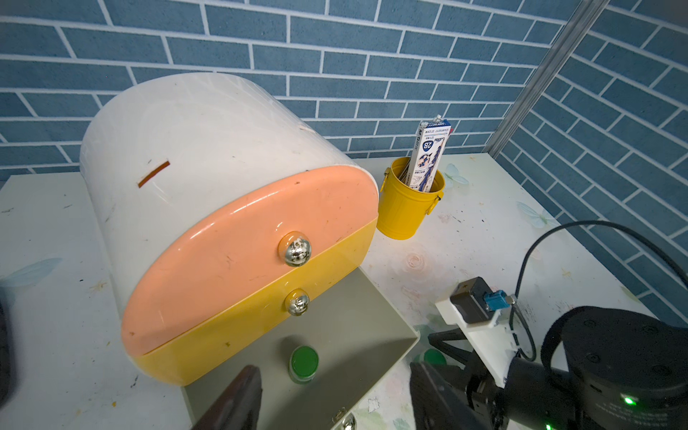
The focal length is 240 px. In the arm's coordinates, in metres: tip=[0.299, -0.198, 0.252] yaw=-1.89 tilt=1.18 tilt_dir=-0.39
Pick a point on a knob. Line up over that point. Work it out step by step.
Knob: pixel (295, 245)
Where the gripper would land: (297, 422)
Offset right in the picture ≈ -0.024 m
Offset up in the picture ≈ 0.074 m
Picture right, in the arm's axes = (cos(yaw), sin(yaw)) = (cos(-1.89), sin(-1.89)) = (-0.314, -0.949)
Picture up, in the arm's axes = (-sin(yaw), cos(yaw)) = (0.949, -0.314)
Move = offset right · picture right + offset up · picture up = -0.024 · (-0.314, -0.949) + 0.074 · (0.949, -0.314) = (0.078, 0.000) m
New position = tip + move = (0.299, -0.198) + (0.078, 0.000) = (0.377, -0.198) m
Length of the move = √(0.078² + 0.000²) = 0.078 m
Lined up to begin with (within 0.02 m)? 0.078 ≥ 0.02, so no
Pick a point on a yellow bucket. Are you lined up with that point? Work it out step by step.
Yellow bucket: pixel (405, 206)
Where the gripper would land: (297, 422)
Offset right in the picture ≈ 0.153 m
Offset up in the picture ≈ 0.281 m
Picture right, in the arm's axes = (cos(yaw), sin(yaw)) = (cos(-1.89), sin(-1.89)) = (-0.314, -0.949)
Picture up, in the arm's axes = (-sin(yaw), cos(yaw)) = (0.949, -0.314)
Move = offset right · picture right + offset up · picture up = 0.153 · (-0.314, -0.949) + 0.281 · (0.949, -0.314) = (0.219, -0.233) m
New position = tip + move = (0.299, -0.198) + (0.219, -0.233) = (0.518, -0.431) m
Length of the move = √(0.219² + (-0.233)²) = 0.320 m
Lined up (within 0.02 m)? 0.320 ≥ 0.02, so no
